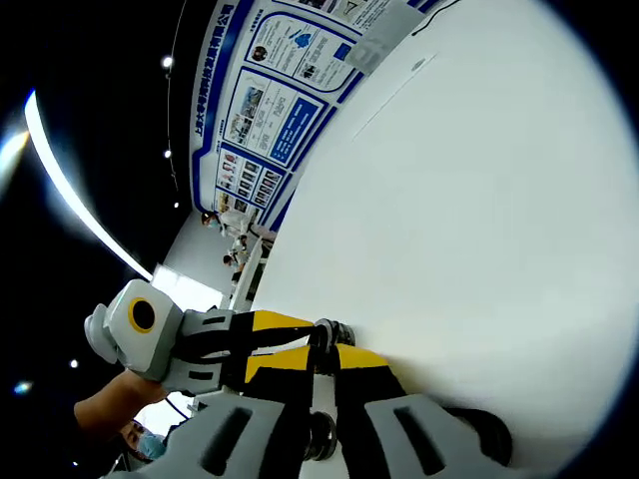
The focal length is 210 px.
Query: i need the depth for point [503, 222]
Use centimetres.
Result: 7.0cm
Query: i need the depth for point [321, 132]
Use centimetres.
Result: 219.8cm
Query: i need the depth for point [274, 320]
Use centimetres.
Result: 15.1cm
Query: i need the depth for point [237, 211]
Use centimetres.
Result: 387.0cm
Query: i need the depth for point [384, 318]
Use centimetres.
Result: 11.9cm
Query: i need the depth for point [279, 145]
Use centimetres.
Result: 244.6cm
